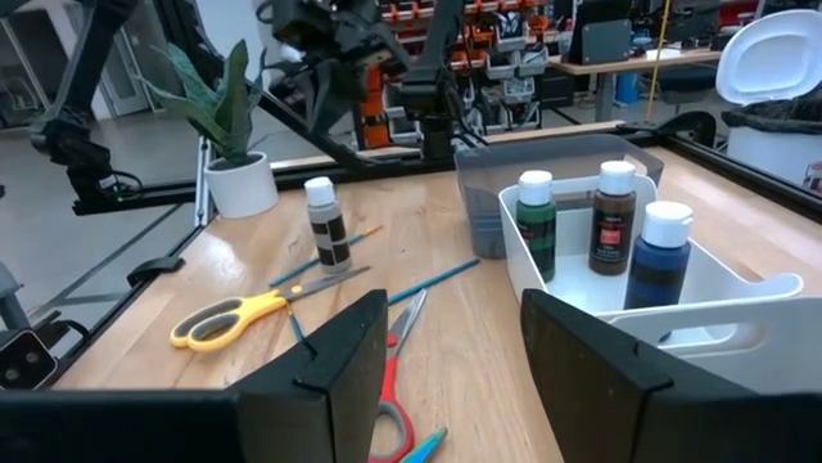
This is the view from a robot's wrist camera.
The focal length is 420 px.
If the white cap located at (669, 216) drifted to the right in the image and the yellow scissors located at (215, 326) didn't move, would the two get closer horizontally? no
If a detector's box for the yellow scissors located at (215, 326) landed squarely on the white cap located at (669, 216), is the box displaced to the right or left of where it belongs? right
